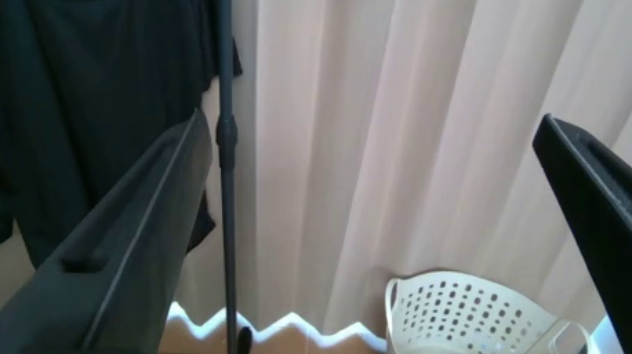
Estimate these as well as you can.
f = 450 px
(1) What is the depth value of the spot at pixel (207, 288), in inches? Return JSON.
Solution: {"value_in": 50.6}
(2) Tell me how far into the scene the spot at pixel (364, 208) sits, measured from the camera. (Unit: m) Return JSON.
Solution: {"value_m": 1.044}
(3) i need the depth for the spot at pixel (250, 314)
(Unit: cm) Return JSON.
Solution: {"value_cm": 130.5}
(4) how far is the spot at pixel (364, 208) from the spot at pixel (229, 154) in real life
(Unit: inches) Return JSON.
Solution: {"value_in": 16.7}
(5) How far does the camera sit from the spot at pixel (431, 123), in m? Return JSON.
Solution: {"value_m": 0.893}
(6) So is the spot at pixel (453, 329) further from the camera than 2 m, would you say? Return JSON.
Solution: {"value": false}
